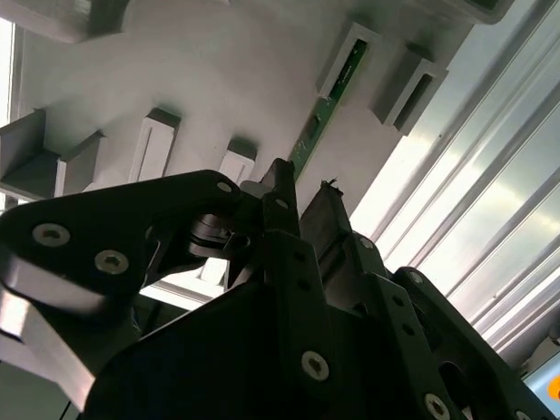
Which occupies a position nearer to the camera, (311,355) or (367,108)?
(311,355)

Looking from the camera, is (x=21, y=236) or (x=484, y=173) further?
(x=484, y=173)

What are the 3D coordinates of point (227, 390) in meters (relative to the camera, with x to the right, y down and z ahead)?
(-0.009, 0.031, 0.060)

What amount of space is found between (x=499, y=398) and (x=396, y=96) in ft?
0.460

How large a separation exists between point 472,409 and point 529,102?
0.186 meters

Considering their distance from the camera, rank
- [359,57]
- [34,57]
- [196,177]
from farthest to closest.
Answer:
[34,57], [359,57], [196,177]

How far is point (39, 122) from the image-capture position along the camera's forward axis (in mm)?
201

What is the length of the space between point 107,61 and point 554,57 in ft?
0.777

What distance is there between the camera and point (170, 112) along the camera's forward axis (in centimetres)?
20.0

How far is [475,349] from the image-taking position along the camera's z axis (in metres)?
0.094

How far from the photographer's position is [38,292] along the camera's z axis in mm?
63

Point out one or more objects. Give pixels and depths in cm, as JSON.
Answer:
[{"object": "tray", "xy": [216, 76], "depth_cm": 19.0}, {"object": "ram", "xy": [329, 98], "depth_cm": 18.2}]

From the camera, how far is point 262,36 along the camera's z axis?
0.590 ft

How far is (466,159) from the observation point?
222 millimetres

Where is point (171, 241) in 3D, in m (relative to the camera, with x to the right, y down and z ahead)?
(-0.030, 0.009, 0.100)

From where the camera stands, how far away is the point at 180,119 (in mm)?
202

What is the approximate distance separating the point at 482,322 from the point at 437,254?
0.291 ft

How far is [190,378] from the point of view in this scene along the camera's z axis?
2.34 inches
